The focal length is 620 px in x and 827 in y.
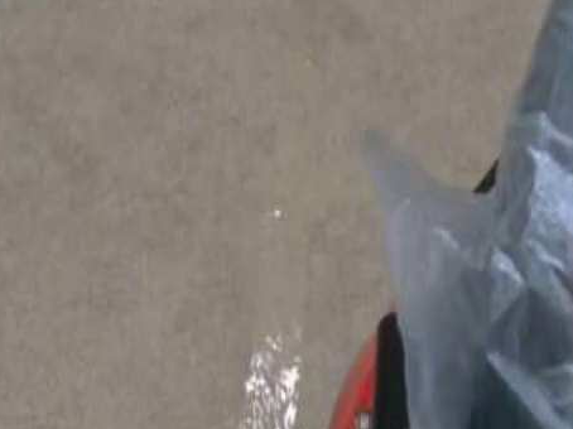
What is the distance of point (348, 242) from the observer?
561mm

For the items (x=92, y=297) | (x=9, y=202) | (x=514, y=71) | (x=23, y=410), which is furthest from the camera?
(x=514, y=71)

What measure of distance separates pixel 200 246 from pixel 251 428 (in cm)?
14.8

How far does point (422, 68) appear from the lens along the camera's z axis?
0.710 m

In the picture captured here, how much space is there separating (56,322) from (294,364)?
18.7cm

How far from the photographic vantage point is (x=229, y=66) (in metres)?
0.709

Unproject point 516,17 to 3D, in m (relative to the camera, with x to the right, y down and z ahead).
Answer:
(0.298, -0.193, 0.777)

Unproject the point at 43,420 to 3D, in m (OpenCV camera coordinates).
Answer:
(-0.169, 0.111, 0.469)

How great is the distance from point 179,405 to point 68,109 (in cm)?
29.8

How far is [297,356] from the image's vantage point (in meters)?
0.493

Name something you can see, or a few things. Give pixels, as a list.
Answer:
- crinkled clear plastic bag [563,227]

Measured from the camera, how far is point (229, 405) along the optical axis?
470 millimetres

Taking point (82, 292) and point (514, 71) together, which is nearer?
point (82, 292)

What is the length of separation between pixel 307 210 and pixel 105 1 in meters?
0.342

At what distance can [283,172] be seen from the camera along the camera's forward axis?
614mm

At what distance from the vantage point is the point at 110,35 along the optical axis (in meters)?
0.739

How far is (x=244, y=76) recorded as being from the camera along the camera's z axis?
701 mm

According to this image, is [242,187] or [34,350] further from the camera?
[242,187]
